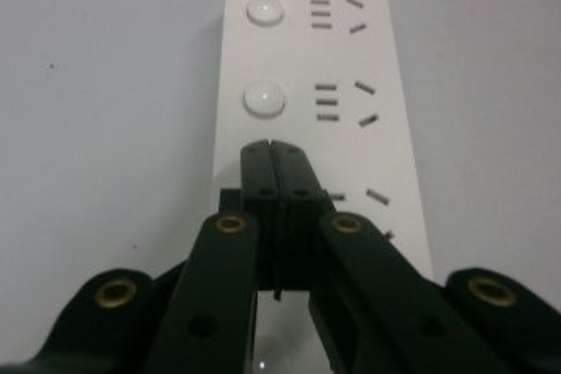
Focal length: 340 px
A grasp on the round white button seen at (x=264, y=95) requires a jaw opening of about 1.5 cm.
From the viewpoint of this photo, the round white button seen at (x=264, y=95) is 12.2 cm away.
